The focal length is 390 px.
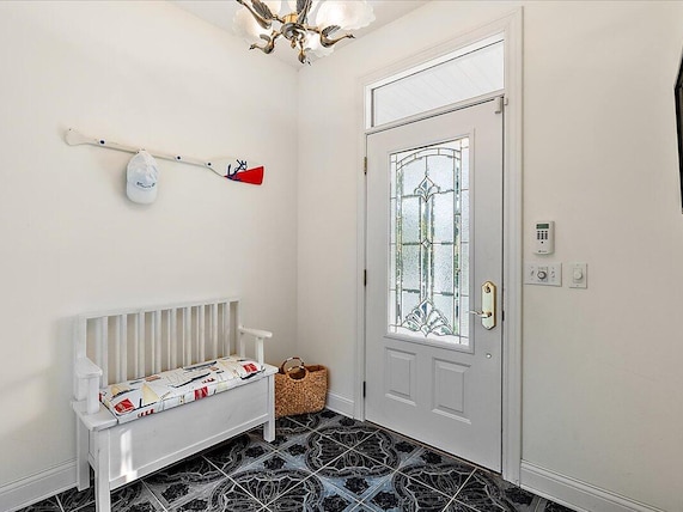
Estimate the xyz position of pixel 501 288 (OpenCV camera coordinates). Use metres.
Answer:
(0.88, 0.18, 2.12)

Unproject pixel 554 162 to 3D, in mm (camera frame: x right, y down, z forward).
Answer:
(1067, -471, 1945)

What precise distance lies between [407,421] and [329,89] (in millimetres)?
2504

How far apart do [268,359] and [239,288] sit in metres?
0.65

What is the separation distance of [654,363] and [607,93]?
1.22 meters

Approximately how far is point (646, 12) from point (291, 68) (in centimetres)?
238

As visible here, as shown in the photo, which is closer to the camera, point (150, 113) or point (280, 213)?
point (150, 113)

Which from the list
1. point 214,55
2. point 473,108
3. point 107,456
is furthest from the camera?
point 214,55

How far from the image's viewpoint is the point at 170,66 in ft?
8.10

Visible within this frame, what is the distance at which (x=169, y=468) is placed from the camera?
2.17m

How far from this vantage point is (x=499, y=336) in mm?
2133

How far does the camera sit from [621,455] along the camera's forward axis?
69.8 inches

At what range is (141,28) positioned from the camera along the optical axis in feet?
7.65

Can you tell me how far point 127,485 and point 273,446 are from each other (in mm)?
808

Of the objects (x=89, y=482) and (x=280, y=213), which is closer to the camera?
(x=89, y=482)

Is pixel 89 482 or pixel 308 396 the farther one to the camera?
pixel 308 396

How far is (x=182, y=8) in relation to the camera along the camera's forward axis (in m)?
2.51

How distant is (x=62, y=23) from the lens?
2.02 metres

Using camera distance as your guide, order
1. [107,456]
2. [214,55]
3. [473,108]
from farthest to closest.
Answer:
1. [214,55]
2. [473,108]
3. [107,456]

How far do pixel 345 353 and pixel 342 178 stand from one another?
132 cm

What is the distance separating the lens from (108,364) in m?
2.18

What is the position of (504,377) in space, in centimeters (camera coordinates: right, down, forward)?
(89, 66, 211)

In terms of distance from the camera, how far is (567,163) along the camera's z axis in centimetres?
190
